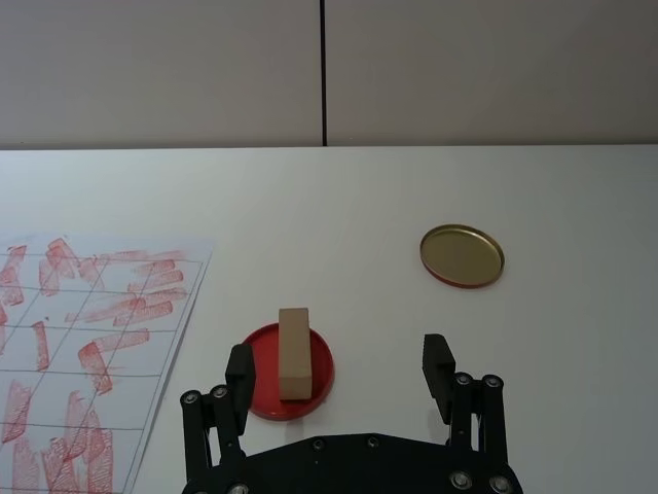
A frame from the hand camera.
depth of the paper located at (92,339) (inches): 10.8
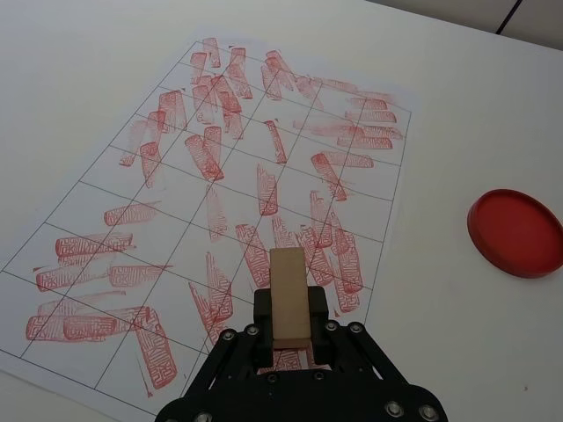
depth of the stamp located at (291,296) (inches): 6.4
